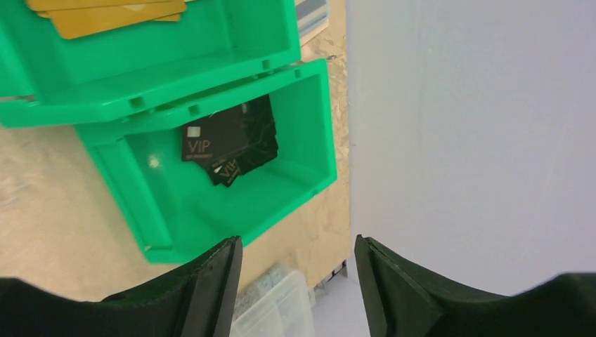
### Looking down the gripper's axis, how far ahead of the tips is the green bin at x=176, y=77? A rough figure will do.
roughly 9 centimetres

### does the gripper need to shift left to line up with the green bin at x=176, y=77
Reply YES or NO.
YES

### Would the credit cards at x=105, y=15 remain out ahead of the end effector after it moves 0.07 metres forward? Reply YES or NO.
YES

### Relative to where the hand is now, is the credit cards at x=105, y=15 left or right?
left

